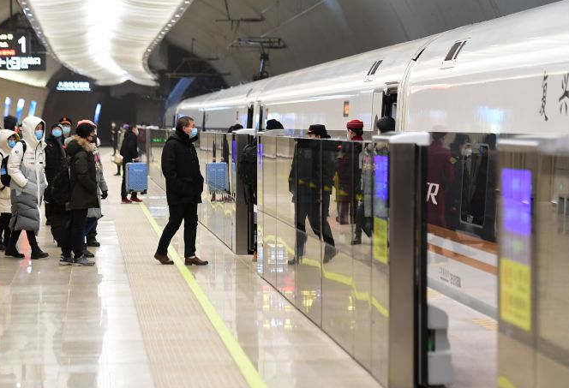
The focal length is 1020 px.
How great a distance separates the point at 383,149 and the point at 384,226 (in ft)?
1.63

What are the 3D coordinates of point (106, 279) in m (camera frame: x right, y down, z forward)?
(-1.94, 0.94, 11.19)

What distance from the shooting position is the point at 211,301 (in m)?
9.71

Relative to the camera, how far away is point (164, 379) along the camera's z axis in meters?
6.68

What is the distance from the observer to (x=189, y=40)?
54.8 m

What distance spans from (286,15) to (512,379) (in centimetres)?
3136

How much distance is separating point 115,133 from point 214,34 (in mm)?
8578

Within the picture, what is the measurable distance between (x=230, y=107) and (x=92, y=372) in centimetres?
2450

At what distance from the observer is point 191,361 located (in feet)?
23.7

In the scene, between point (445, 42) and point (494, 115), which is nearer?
point (494, 115)

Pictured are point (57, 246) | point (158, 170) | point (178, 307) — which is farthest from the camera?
point (158, 170)

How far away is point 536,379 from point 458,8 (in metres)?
18.0

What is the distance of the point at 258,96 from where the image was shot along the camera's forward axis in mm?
26781

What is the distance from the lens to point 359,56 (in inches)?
675

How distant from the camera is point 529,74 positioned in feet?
29.9

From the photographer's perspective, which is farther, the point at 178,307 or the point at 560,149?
the point at 178,307

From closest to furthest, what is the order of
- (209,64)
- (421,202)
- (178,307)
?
(421,202) → (178,307) → (209,64)

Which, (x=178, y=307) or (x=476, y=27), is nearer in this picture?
(x=178, y=307)

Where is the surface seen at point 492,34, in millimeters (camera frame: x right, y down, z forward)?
(2184, -1676, 10710)

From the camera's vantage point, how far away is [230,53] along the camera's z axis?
169ft

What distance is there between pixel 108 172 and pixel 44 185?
2444 centimetres

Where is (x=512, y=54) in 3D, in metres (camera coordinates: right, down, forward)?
(2.17, -1.33, 9.69)

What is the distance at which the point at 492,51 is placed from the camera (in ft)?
33.9
